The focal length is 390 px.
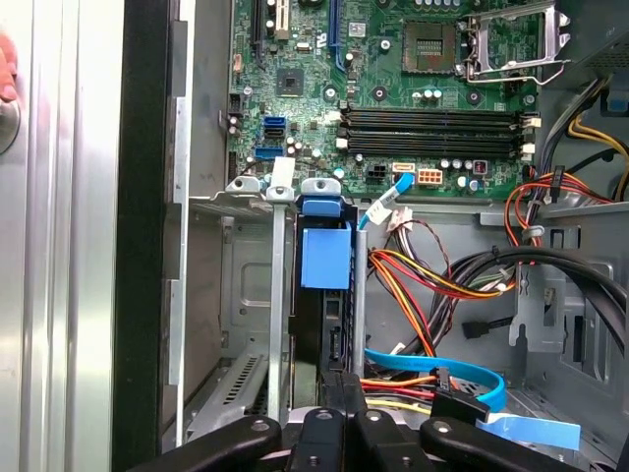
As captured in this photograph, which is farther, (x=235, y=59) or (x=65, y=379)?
(x=65, y=379)

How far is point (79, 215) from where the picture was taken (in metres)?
0.332

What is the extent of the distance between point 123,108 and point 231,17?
0.197 m

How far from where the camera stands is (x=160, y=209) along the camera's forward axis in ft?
0.511

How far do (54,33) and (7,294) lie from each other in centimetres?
22.8

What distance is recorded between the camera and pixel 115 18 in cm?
32.8

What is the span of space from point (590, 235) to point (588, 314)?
0.096 metres

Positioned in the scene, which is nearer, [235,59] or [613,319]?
[613,319]

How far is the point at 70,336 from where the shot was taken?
0.333 m

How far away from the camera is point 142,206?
0.510 feet

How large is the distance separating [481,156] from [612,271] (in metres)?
0.123

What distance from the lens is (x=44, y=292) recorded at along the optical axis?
0.332 m

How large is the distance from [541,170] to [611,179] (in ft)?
0.221

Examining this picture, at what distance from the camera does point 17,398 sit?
33.3 centimetres

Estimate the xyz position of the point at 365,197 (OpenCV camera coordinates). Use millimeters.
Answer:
(41, -36, 315)

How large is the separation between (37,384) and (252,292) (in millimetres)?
205

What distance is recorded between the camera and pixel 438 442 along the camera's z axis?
99 mm

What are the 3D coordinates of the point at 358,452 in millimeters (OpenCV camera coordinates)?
(12, 60, 109)

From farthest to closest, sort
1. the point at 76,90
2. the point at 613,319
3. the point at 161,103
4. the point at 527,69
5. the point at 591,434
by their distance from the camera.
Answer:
the point at 76,90 → the point at 527,69 → the point at 591,434 → the point at 613,319 → the point at 161,103

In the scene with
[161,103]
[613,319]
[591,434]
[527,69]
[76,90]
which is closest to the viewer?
[161,103]

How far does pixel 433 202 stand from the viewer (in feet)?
1.028

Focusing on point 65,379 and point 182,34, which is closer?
point 182,34

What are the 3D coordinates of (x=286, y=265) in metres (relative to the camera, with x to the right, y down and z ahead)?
(-0.013, 0.011, 0.176)
